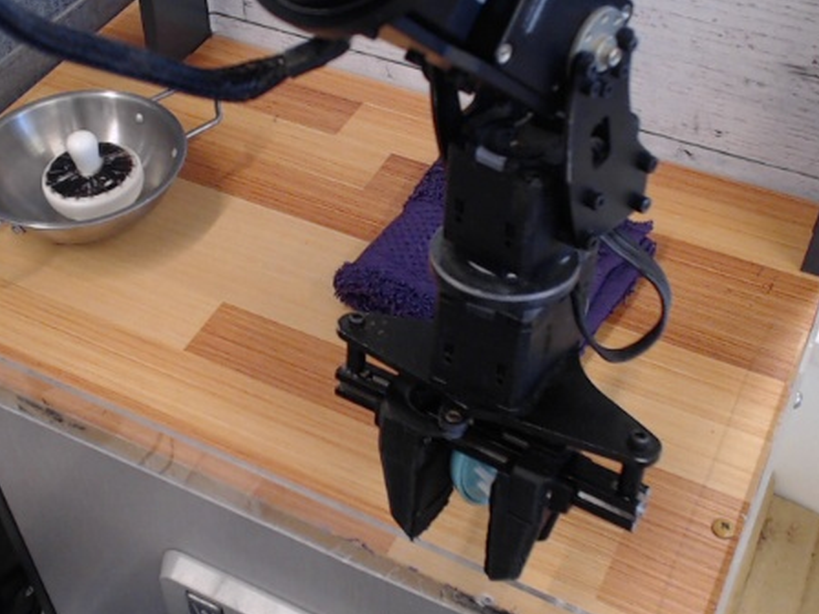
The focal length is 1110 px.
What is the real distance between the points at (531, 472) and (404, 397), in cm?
4.5
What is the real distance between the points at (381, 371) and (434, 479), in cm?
3.9
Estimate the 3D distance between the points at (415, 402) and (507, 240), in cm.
7.6
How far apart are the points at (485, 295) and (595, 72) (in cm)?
6.4
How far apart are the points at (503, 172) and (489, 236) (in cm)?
2.0
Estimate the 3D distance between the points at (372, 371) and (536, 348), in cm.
6.7
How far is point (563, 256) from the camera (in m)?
0.291
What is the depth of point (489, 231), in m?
0.280
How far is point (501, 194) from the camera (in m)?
0.271
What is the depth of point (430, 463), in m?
0.347
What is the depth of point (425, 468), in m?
0.344
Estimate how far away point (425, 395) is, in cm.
33.3
